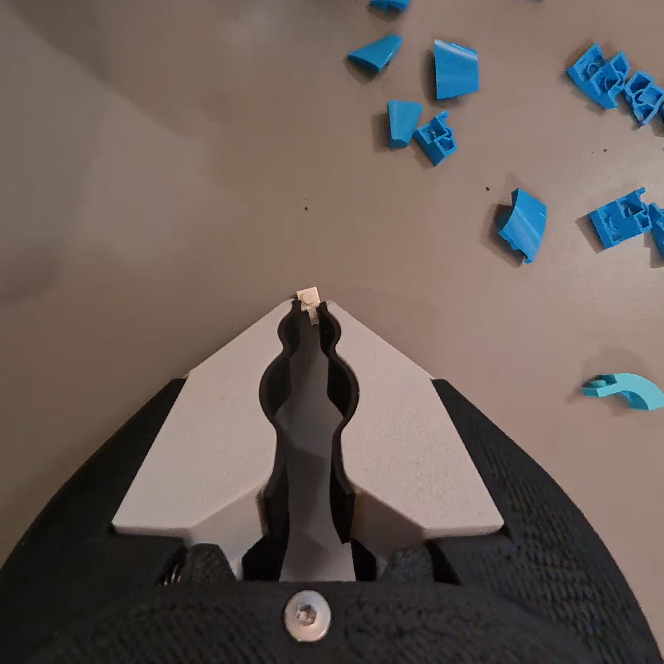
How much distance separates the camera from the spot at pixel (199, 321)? 15.3 centimeters
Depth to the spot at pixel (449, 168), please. 16.6 centimeters
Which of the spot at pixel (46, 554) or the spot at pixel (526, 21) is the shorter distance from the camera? the spot at pixel (46, 554)
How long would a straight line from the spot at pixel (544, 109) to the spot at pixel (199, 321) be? 16.6 centimeters
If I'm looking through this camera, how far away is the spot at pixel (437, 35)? 17.2 centimeters
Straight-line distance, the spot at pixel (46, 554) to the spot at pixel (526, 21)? 23.7 centimeters
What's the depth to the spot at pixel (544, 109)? 17.2 centimeters
